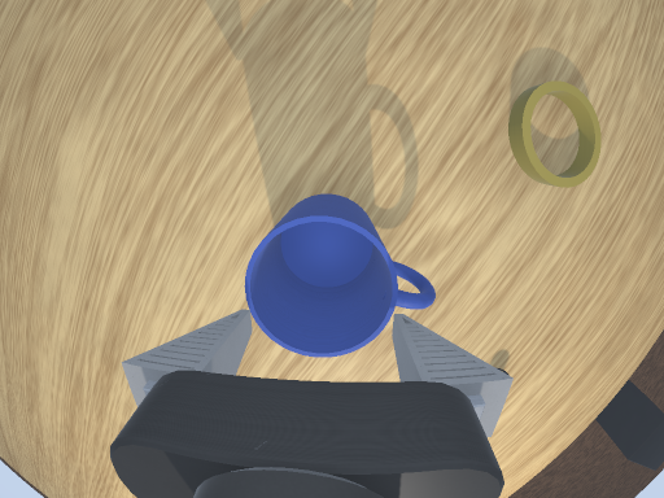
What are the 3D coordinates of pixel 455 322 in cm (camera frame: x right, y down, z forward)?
(11.7, 6.9, 29.3)

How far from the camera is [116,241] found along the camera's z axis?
0.278 meters

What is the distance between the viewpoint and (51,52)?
8.75 inches

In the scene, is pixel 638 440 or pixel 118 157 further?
pixel 638 440

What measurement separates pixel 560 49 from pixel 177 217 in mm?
391

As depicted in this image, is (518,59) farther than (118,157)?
No

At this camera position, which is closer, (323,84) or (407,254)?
(323,84)

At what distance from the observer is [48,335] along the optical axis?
0.314 m

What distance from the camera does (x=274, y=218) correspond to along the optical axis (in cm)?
27.0

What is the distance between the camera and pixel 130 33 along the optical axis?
22.3 centimetres

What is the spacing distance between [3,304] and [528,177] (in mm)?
668

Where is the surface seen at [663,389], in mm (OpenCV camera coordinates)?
(2420, 1028, 1387)

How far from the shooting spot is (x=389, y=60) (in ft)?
0.766

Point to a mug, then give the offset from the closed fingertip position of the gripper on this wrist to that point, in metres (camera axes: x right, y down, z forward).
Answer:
(327, 279), offset (0.002, -0.013, 0.109)

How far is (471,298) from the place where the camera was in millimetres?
286

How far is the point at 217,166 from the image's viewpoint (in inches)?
10.18

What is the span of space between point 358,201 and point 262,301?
118 mm

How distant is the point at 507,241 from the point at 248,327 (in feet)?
0.766
